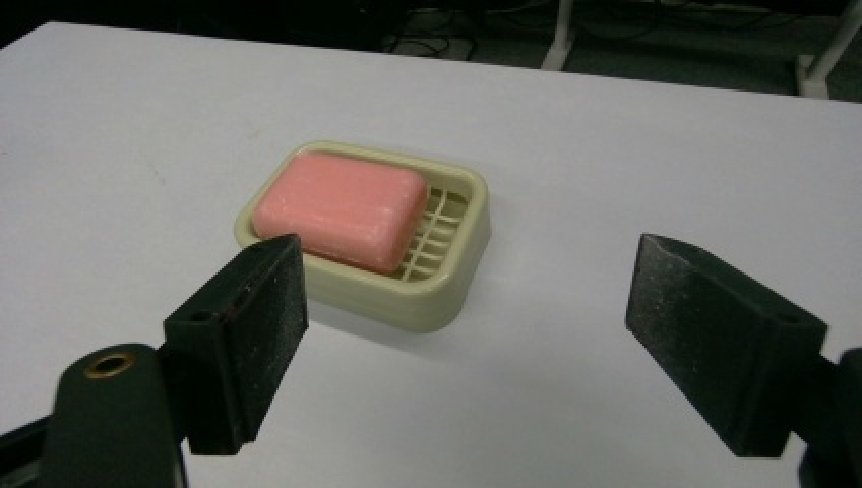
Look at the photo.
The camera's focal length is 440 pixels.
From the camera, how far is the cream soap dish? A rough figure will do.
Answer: about 8 inches
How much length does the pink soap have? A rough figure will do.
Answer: about 3 inches
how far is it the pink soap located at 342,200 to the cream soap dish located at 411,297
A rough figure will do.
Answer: about 2 inches
